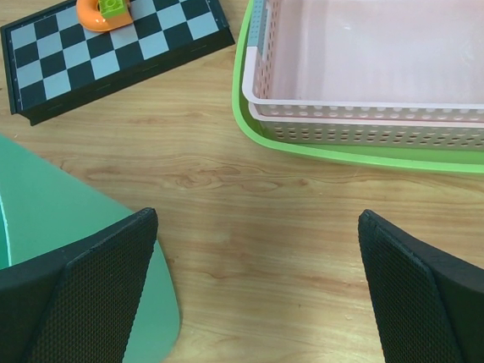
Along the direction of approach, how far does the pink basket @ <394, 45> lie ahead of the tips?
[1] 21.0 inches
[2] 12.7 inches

2

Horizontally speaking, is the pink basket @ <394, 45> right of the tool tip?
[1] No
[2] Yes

2

